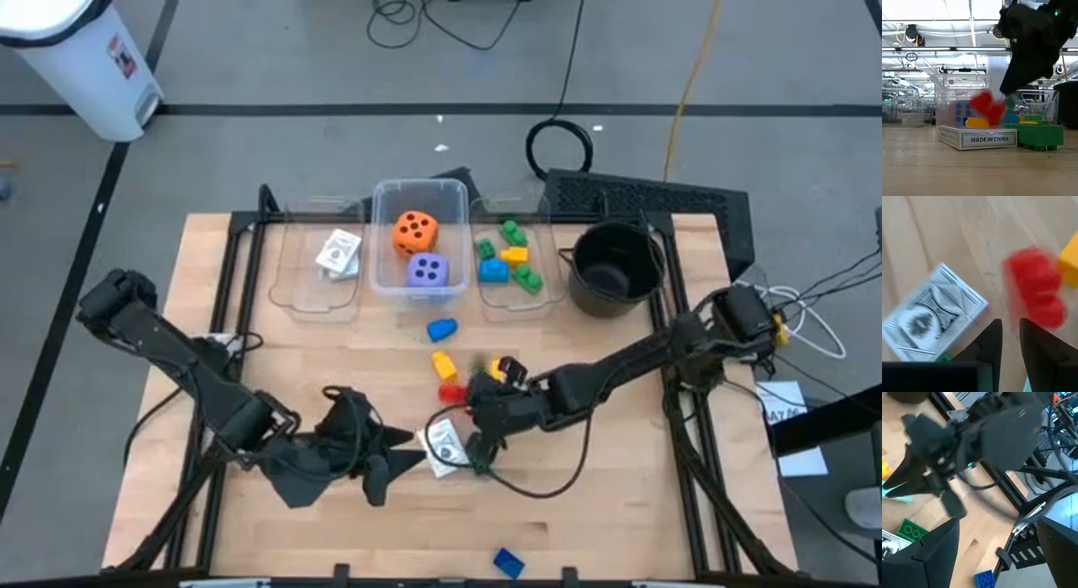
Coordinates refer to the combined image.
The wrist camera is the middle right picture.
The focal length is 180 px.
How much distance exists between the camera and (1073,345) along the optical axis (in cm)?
15.6

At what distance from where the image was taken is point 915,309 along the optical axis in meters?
0.172

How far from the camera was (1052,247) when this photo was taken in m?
0.191

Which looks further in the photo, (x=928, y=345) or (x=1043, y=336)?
(x=928, y=345)

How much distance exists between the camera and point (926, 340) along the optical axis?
0.526 feet

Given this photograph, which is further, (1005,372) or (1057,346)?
(1005,372)

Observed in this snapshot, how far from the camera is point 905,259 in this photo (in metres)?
0.217

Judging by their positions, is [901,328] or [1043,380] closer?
[1043,380]

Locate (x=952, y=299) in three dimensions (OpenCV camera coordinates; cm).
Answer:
(-2.6, 0.5, 16.9)

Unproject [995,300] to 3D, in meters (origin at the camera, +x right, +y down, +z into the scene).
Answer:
(0.017, 0.007, 0.182)

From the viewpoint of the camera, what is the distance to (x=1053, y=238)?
0.194 meters

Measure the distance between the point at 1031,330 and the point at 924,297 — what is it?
12.1cm

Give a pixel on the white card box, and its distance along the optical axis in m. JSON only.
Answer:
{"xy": [933, 321], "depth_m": 0.165}

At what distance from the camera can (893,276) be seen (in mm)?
212

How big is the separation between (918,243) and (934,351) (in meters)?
0.135

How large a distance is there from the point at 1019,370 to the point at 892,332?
123mm

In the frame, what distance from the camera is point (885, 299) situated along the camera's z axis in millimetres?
205

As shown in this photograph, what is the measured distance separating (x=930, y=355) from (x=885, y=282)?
4.34 inches
